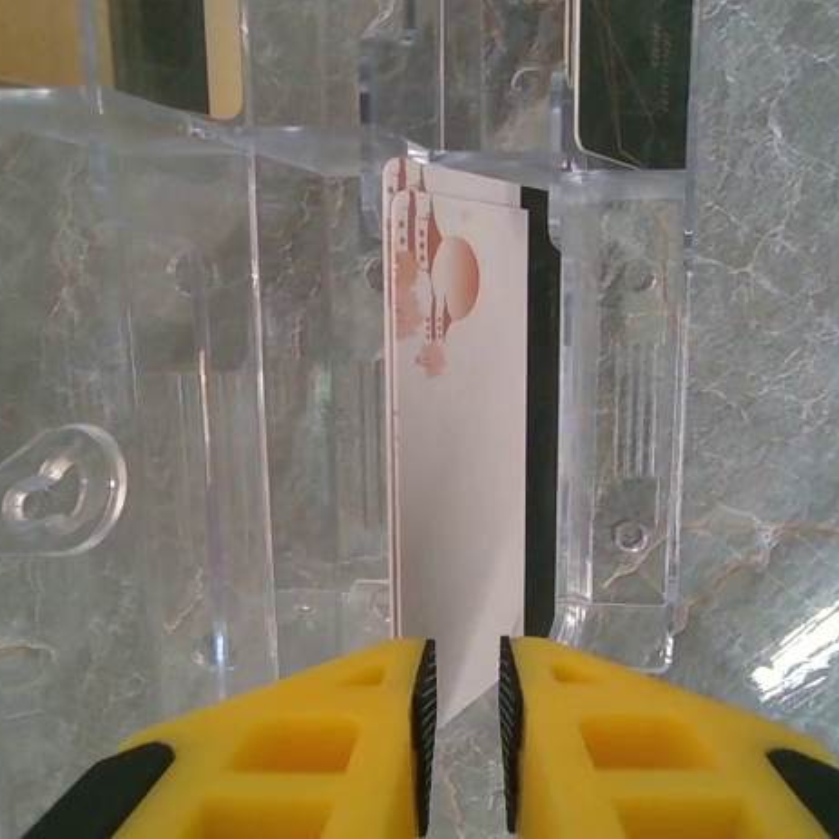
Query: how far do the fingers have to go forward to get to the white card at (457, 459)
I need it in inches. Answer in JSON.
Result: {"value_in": 1.2}
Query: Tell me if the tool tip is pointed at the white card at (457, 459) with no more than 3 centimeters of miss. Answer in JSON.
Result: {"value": true}
